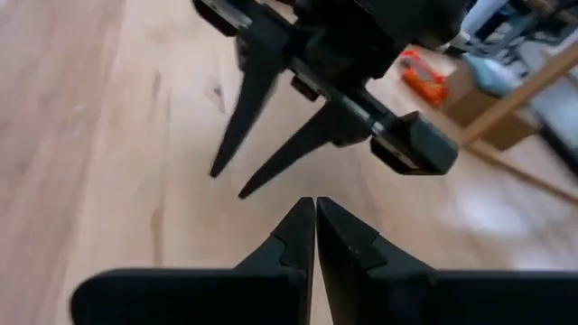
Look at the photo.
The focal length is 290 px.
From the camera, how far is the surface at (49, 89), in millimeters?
It's about 201 millimeters away.
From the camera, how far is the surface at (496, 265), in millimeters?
It's about 268 millimeters away.
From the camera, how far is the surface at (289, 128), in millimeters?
It's about 270 millimeters away.
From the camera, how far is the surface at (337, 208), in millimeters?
It's about 91 millimeters away.
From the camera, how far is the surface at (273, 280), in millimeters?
It's about 35 millimeters away.
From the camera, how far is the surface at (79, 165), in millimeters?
It's about 178 millimeters away.
